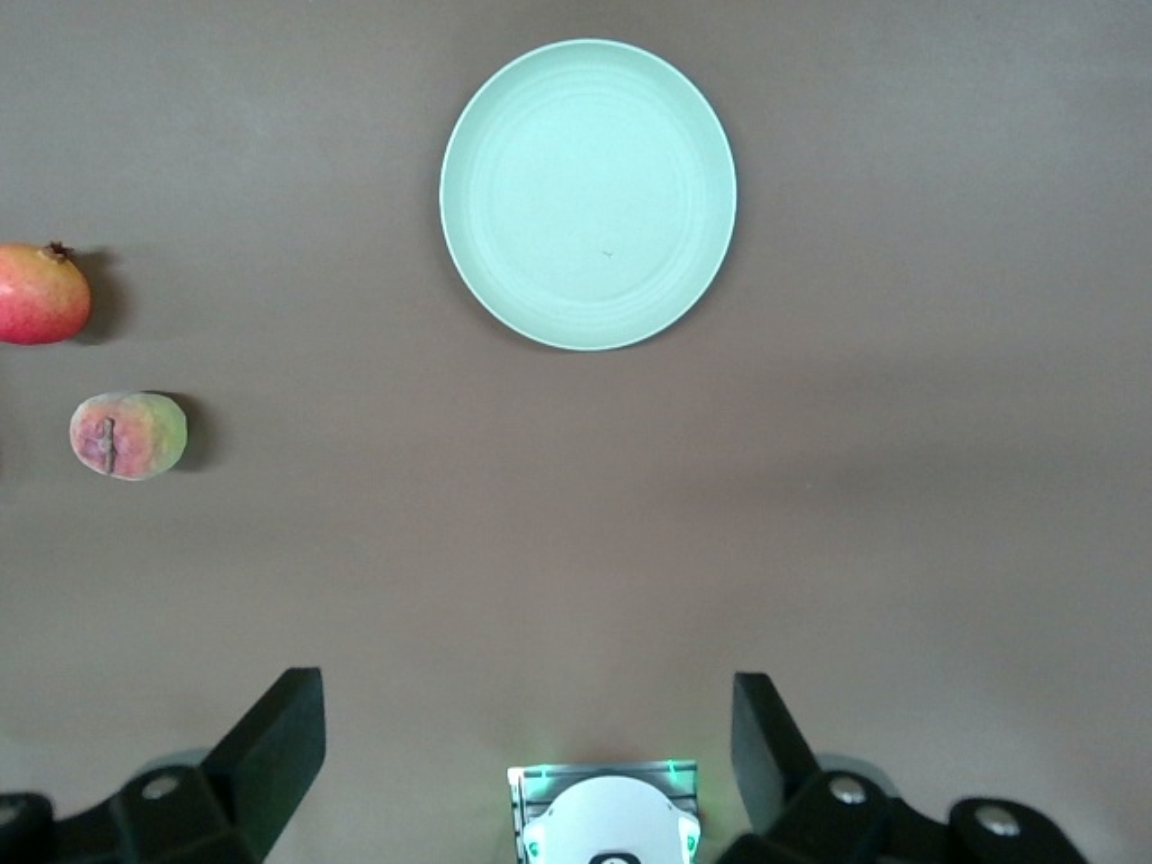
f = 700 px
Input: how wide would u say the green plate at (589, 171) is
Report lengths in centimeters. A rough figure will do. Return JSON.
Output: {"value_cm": 23}
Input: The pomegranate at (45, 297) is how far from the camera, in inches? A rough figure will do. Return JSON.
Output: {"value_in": 20}
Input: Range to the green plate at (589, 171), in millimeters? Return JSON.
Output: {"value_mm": 542}
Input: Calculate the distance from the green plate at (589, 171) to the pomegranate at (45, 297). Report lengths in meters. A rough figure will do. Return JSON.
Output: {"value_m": 0.42}
